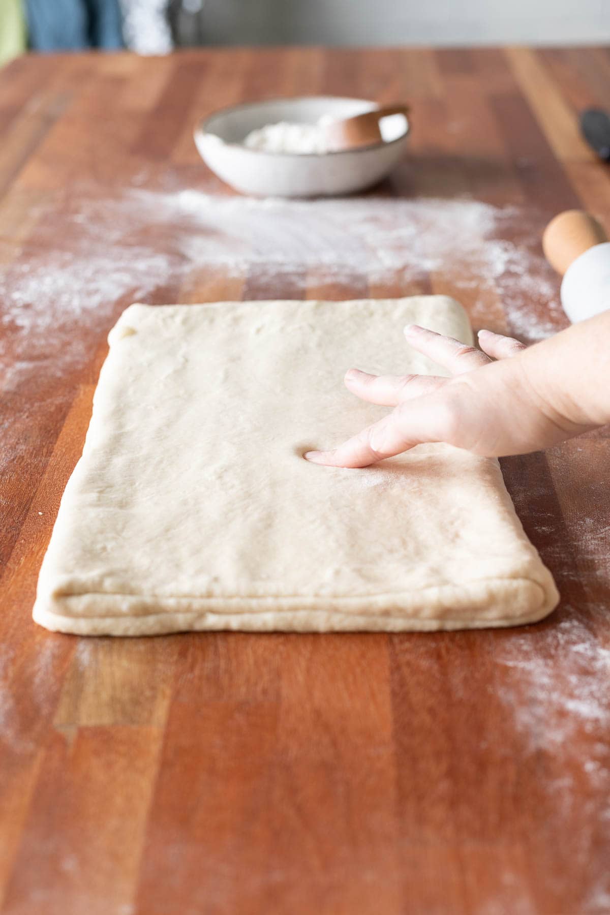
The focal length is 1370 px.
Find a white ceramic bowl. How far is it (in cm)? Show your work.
Pixel: (294, 164)
Endpoints: (196, 146), (403, 150)
Apparent size = sqrt((403 - 196)^2 + (150 - 146)^2) = 207 px
Real size: about 20.7 cm
Depth = focal length * real size / apparent size = 1370 * 20.7 / 207 = 137.0 cm
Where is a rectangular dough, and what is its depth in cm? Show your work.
Pixel: (253, 493)
Endpoints: (82, 460), (517, 519)
Apparent size = sqrt((517 - 82)^2 + (519 - 460)^2) = 439 px
Real size: about 30.1 cm
Depth = focal length * real size / apparent size = 1370 * 30.1 / 439 = 93.9 cm
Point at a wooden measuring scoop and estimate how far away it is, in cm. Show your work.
Pixel: (359, 128)
Endpoints: (327, 142), (408, 108)
Apparent size = sqrt((408 - 327)^2 + (142 - 108)^2) = 88 px
Real size: about 8.6 cm
Depth = focal length * real size / apparent size = 1370 * 8.6 / 88 = 133.9 cm
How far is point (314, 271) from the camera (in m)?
1.271
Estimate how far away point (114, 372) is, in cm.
106.7
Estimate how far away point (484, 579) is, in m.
0.875
